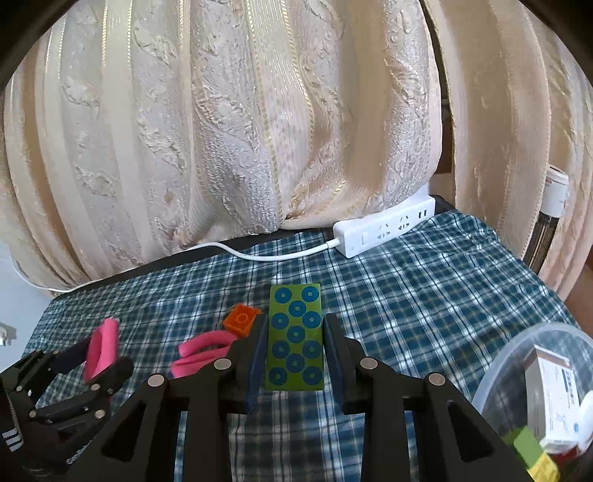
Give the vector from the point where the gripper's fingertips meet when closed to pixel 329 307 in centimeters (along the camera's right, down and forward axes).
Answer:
(3.4, 1.4, 11.8)

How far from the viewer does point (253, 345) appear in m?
0.091

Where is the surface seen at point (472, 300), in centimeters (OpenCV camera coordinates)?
(19.6, 4.4, 20.0)

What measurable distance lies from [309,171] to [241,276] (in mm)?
195

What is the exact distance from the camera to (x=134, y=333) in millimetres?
265

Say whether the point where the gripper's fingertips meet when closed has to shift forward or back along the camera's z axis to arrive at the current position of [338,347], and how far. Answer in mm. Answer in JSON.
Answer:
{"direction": "back", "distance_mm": 40}

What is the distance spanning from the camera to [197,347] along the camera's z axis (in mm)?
212

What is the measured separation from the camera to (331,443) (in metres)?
0.131

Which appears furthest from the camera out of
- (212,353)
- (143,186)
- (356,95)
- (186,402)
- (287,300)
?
(143,186)

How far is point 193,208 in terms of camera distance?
33.8 cm

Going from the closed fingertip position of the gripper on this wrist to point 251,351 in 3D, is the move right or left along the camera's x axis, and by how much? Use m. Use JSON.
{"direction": "left", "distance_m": 0.020}

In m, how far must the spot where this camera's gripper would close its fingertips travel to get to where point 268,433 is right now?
0.107

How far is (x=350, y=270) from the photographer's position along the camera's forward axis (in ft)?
0.944

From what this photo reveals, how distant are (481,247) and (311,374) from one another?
12.55 inches

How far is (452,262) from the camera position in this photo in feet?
0.828

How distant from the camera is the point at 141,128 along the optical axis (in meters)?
0.260

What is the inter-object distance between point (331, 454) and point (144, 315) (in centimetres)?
31.9

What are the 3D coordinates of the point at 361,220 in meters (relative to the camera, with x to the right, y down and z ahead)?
(0.085, -0.055, 0.296)

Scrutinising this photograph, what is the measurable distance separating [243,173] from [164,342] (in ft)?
0.789

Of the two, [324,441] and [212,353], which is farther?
[212,353]

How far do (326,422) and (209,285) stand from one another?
0.250 m

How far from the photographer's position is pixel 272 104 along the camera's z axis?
24.2cm

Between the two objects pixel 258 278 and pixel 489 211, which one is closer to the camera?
pixel 258 278

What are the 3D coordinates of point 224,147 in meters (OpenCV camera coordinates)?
(-0.089, -0.137, 0.243)

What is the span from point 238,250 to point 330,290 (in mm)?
191

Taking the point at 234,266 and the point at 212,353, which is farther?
the point at 234,266

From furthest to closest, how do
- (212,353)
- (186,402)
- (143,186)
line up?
1. (143,186)
2. (212,353)
3. (186,402)
